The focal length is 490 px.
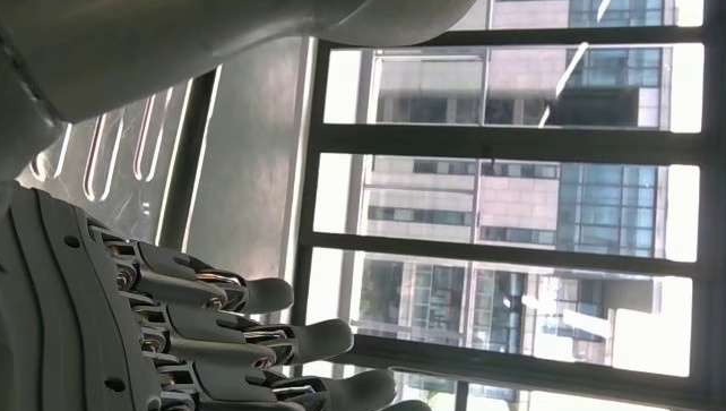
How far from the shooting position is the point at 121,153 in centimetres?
31.8

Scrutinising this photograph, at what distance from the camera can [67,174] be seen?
0.28 meters

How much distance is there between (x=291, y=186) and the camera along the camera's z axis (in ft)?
2.67

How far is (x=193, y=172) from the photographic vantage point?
383 mm

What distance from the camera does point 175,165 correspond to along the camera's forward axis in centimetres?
37.2

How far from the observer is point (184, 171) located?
1.241ft

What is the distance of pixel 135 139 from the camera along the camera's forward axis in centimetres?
33.2
